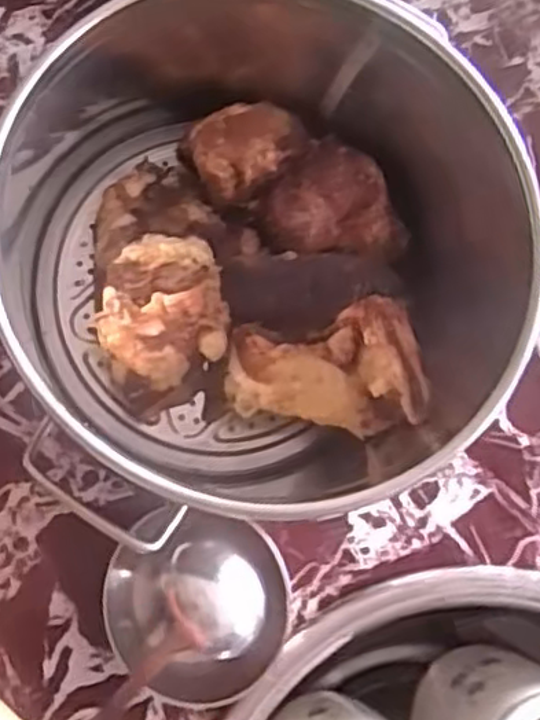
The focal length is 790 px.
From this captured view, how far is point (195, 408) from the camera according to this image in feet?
2.30

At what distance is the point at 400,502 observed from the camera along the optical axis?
602mm

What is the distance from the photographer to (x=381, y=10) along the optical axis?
1.756 ft

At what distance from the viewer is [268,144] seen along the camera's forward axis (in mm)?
650

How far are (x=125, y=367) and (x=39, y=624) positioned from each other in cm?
19.0

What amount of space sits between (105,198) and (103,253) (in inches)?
2.06

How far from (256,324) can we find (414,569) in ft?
0.69

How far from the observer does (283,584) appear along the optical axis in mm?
541

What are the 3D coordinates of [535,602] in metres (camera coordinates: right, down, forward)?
(0.170, 0.153, 0.602)

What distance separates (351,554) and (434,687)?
15.8 centimetres

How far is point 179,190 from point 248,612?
0.34m

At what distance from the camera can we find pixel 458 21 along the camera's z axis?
657 millimetres

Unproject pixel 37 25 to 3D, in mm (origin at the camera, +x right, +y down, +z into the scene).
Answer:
(-190, -274, 586)

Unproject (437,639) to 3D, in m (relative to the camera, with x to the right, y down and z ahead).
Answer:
(0.127, 0.217, 0.724)

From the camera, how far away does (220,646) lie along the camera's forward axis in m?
0.52

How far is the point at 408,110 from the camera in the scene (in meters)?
0.69

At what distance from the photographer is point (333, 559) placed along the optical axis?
590mm

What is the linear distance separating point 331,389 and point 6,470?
236 mm
